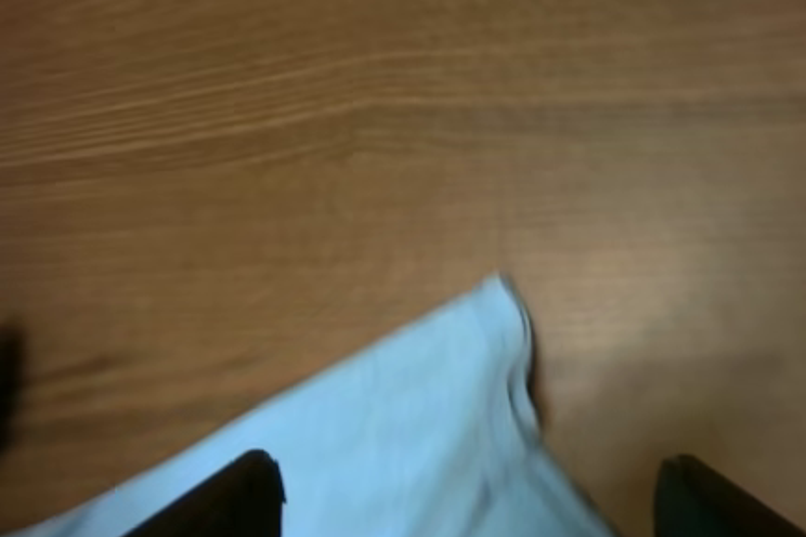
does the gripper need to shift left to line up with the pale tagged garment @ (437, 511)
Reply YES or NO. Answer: YES
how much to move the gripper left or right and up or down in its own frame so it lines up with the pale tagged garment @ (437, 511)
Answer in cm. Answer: left 1.1 cm, down 9.9 cm
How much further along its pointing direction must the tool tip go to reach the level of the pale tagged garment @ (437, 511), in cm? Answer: 8.8 cm
